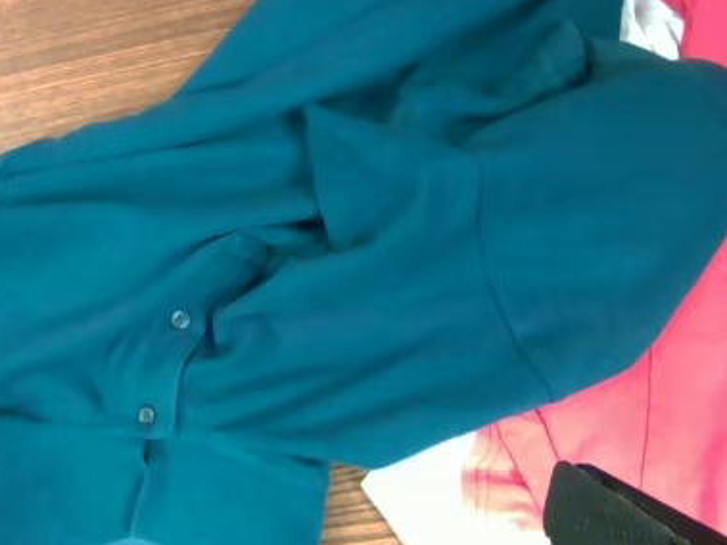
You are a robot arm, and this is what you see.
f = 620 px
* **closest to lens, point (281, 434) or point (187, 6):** Point (281, 434)
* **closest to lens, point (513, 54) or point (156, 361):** Point (156, 361)
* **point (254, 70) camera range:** 37.4 centimeters
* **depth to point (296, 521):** 33.9 centimeters
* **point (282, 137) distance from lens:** 37.0 centimeters
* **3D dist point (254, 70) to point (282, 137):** 4.7 centimeters
